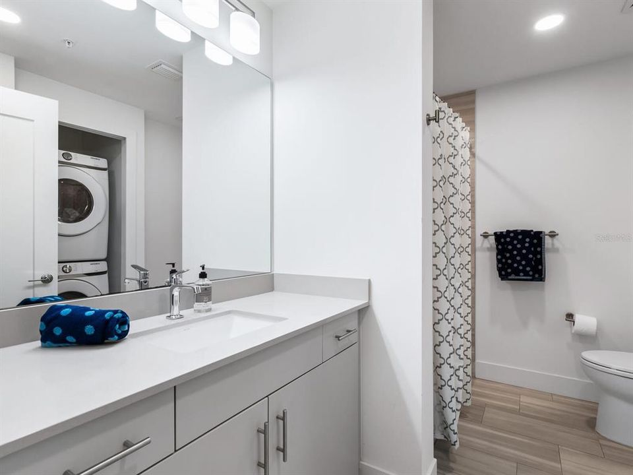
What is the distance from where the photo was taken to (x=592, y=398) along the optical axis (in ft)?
8.04

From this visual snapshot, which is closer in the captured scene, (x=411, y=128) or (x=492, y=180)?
(x=411, y=128)

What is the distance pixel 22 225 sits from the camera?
1.01 m

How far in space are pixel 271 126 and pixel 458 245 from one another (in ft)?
4.27

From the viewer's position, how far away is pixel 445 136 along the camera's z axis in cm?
185

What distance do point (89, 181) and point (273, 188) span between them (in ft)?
3.16

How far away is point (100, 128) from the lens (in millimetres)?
1175

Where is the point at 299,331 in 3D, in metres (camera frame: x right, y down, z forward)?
(-0.06, 0.32, 1.14)

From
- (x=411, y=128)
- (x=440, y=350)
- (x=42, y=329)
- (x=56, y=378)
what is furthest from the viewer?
(x=440, y=350)

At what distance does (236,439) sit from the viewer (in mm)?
923

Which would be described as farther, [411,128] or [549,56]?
[549,56]

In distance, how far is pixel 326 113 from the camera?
1.74 metres

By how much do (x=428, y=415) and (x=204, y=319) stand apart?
1.10m

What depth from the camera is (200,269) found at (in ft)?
5.18

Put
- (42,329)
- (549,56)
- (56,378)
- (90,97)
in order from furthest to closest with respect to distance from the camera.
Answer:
(549,56) > (90,97) > (42,329) > (56,378)

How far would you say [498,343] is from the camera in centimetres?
279

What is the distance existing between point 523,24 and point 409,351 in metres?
2.03

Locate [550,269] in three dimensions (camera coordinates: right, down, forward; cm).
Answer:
(180, 25, 260)

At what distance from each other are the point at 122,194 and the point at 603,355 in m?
2.86

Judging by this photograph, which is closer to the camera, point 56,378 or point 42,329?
point 56,378

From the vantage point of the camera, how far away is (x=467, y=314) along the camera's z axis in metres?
2.23

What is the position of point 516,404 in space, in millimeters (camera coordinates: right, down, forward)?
(1426, 1191, 2406)

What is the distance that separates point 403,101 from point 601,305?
2.20 m
